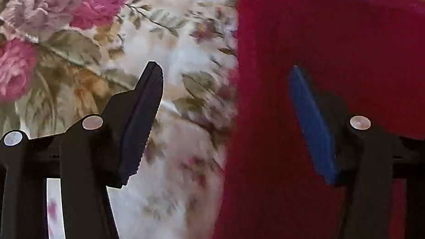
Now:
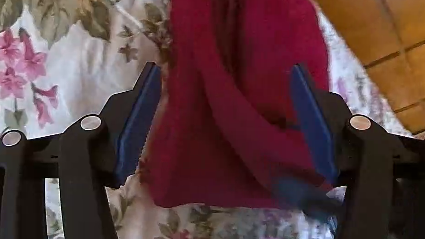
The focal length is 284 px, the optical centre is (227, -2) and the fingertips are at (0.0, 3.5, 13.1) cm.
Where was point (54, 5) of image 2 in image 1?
[52, 113]
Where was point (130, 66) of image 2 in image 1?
[155, 169]
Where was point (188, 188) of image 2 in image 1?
out of view
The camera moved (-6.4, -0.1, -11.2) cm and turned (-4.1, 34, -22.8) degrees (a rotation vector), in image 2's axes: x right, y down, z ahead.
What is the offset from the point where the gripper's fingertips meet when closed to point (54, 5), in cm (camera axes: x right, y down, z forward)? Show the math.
Match in image 1: (52, 113)
Lens distortion: too large to triangulate
Depth ≈ 16.5 cm
Right of the camera ≈ -11.6 cm
Down from the camera ≈ 0.5 cm
From the fingertips = (right, down, depth) - fingertips = (-11.6, 0.5, 16.5) - (0.0, 3.5, 13.1) = (-11.6, -3.0, 3.4) cm
Is that point where the fingertips would close? no
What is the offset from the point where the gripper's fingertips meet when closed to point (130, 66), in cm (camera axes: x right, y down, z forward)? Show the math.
Match in image 1: (155, 169)
Lens distortion: significant, but it mostly cancels in the depth
With the camera's turn undone = (155, 169) rotated by (4.1, -34, 22.8) degrees = (-184, 123)
Disparity in x = -184 - 130 = -314 px
Pixels from centre = -184 - 227 = -411 px
Depth = (focal length × move right - pixels from centre × move ahead) / disparity = (284 × (-6.4) - (-411) × (-11.2)) / (-314) = (-1817.6 - 4603.2) / (-314) = -6420.8 / (-314) = 20.4 cm
Right of the camera ≈ -7.4 cm
Down from the camera ≈ 5.3 cm
From the fingertips = (right, down, depth) - fingertips = (-7.4, 5.3, 20.4) - (0.0, 3.5, 13.1) = (-7.4, 1.8, 7.3) cm
Is that point where the fingertips would close? no
